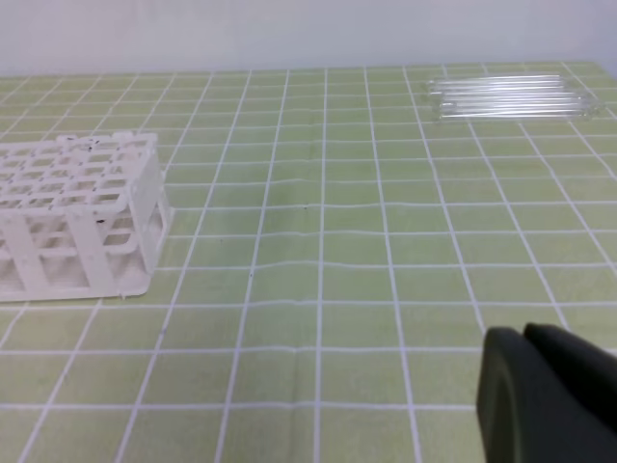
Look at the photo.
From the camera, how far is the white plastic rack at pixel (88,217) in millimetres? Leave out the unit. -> 340
